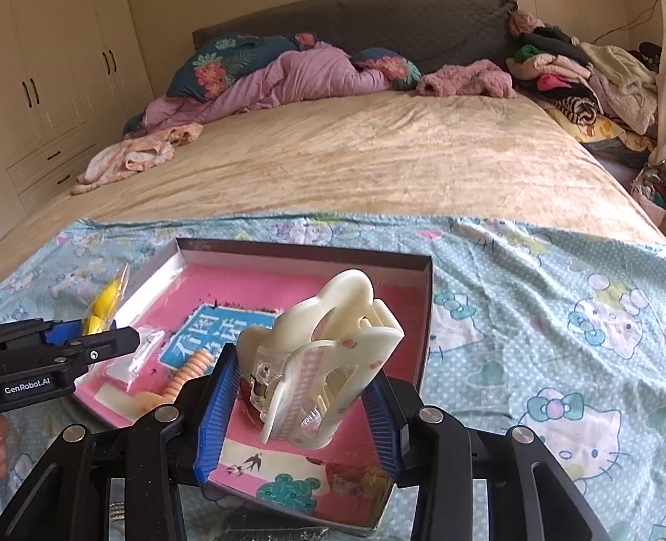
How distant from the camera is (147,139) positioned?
3.204 ft

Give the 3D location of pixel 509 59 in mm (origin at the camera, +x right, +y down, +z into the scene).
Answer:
(1019, -1155, 1303)

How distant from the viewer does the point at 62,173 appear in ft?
5.303

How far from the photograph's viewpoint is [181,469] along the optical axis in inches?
2.24

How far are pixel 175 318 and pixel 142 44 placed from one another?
3053 mm

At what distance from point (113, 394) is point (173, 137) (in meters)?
1.068

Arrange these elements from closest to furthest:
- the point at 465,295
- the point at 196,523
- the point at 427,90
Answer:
the point at 196,523 → the point at 465,295 → the point at 427,90

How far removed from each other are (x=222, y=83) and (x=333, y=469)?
1.475 meters

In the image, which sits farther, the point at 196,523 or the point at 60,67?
the point at 60,67

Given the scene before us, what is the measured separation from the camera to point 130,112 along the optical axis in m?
2.120

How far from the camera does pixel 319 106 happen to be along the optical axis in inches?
44.31

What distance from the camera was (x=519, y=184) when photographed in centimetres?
45.7

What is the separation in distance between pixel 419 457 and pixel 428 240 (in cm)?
30.9

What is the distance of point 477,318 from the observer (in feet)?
0.850

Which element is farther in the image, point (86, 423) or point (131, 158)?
point (131, 158)

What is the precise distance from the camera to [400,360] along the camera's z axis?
0.237 meters

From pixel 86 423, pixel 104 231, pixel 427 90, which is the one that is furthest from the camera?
pixel 427 90

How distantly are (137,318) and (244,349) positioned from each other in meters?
0.270

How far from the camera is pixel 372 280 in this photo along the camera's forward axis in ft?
1.005

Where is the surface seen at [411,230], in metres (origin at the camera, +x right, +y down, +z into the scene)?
(0.093, -0.047, 0.373)

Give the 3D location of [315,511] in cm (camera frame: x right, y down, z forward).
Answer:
(-0.6, 14.3, 15.1)

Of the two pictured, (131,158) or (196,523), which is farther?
(131,158)

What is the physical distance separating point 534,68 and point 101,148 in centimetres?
287.5
